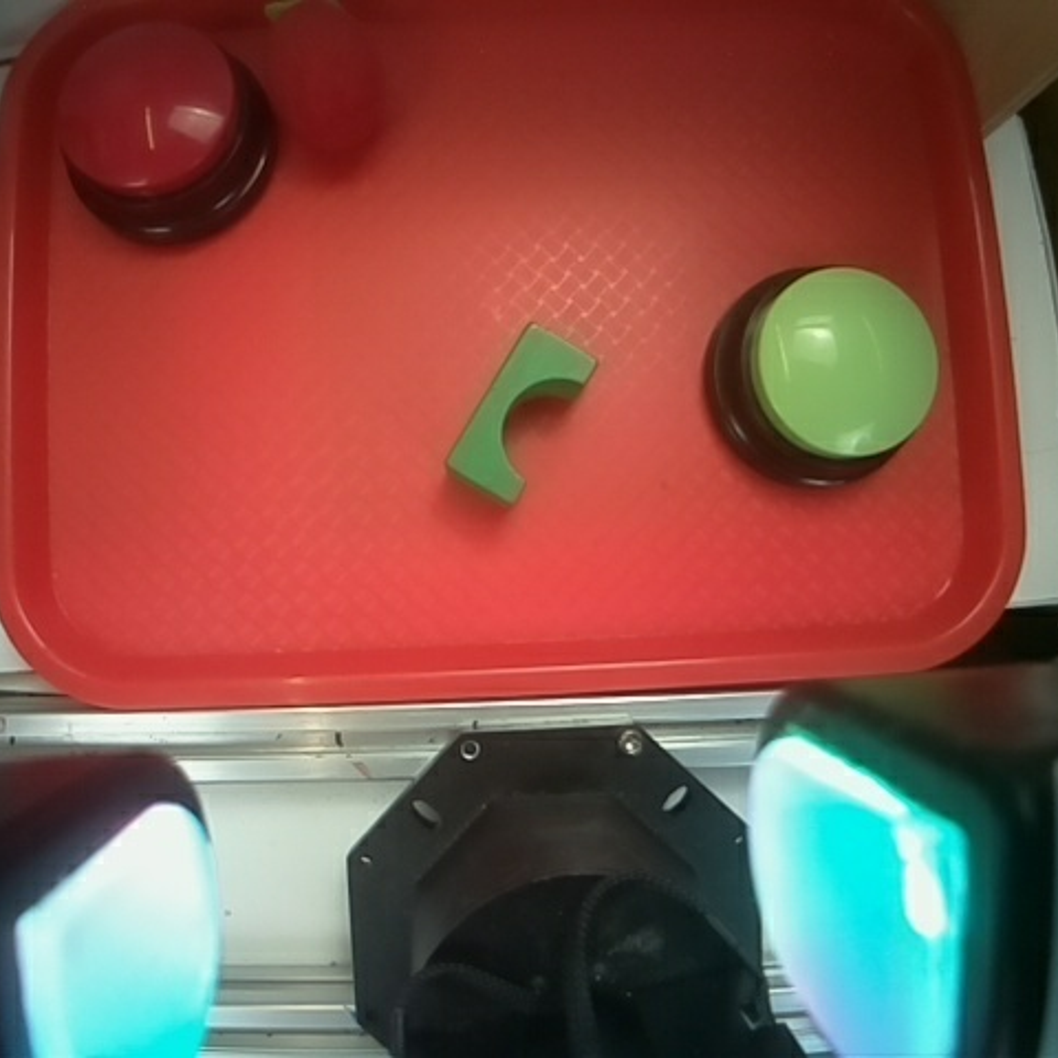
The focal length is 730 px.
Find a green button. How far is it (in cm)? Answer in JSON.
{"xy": [843, 342], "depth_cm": 25.6}
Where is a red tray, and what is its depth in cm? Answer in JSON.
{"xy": [234, 523], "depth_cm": 27.5}
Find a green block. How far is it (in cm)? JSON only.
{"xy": [543, 364], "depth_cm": 25.7}
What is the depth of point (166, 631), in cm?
27.2
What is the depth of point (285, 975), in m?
0.272
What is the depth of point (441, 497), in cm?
27.8
